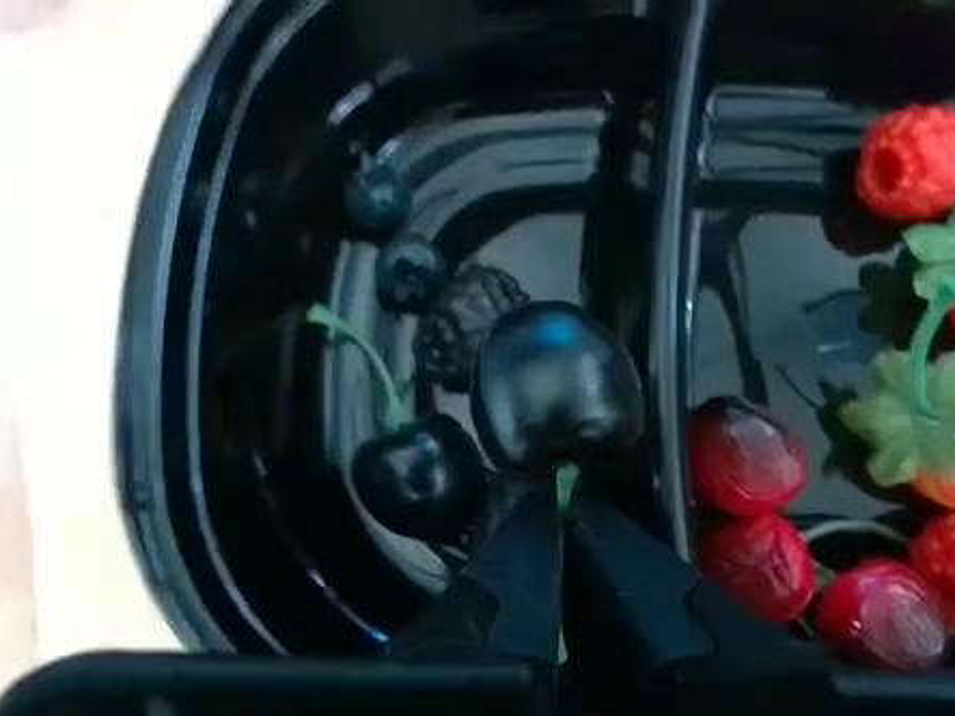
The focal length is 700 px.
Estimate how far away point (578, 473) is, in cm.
10.3
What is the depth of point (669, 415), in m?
0.11
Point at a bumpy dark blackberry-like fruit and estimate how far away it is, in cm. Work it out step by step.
Pixel: (481, 294)
Endpoints: (428, 379), (502, 273)
Size in the image = √((502 − 428)² + (379 − 273)²) = 129 px
Physical size ≈ 2.8 cm
Depth = focal length × physical size ÷ size in the image = 700 × 2.8 ÷ 129 = 15.2 cm
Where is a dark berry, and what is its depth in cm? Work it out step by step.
Pixel: (408, 270)
Endpoints: (381, 303), (434, 250)
Size in the image = √((434 − 381)² + (303 − 250)²) = 75 px
Physical size ≈ 1.6 cm
Depth = focal length × physical size ÷ size in the image = 700 × 1.6 ÷ 75 = 14.9 cm
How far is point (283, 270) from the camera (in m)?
0.14
